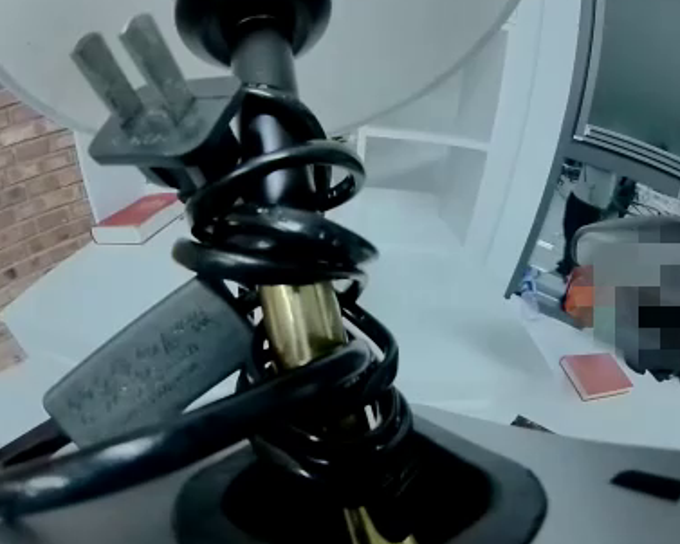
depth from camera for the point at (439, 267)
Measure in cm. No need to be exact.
About 55 cm
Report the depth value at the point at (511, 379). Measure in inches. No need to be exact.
About 13 in
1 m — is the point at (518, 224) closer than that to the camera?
Yes
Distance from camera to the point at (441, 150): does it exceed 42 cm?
Yes
